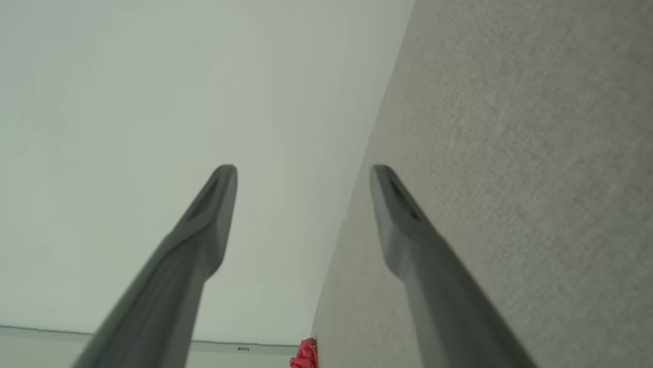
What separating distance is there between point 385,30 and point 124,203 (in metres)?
0.69

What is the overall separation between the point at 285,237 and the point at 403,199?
2.619 feet

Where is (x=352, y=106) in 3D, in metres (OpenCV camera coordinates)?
(0.050, -0.152, 0.652)

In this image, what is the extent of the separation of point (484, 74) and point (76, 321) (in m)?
1.34

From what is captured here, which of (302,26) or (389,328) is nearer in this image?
(389,328)

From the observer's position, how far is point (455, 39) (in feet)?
0.83

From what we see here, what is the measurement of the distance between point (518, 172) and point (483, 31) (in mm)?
101

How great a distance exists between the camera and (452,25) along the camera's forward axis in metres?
0.26

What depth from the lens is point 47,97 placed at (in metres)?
0.60

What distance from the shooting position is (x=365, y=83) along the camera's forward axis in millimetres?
625

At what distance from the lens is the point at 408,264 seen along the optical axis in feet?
0.26

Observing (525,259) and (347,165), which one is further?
(347,165)

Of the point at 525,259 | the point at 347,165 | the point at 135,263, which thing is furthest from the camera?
the point at 135,263

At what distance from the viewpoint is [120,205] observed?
0.77m

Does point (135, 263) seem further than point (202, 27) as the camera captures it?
Yes

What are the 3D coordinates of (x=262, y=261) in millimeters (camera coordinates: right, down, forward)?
(-173, 208, 923)

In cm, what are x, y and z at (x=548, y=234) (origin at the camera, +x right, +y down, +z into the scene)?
(10.5, 2.4, 16.7)

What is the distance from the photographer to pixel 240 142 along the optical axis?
68.5cm

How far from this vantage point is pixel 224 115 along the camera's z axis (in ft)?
2.11

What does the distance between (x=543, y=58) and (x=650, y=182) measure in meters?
0.08

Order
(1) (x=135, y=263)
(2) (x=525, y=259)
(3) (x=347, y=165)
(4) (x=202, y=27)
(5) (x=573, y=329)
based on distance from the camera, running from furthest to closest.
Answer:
1. (1) (x=135, y=263)
2. (3) (x=347, y=165)
3. (4) (x=202, y=27)
4. (2) (x=525, y=259)
5. (5) (x=573, y=329)

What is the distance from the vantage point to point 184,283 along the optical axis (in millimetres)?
73

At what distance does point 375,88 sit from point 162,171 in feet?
1.60
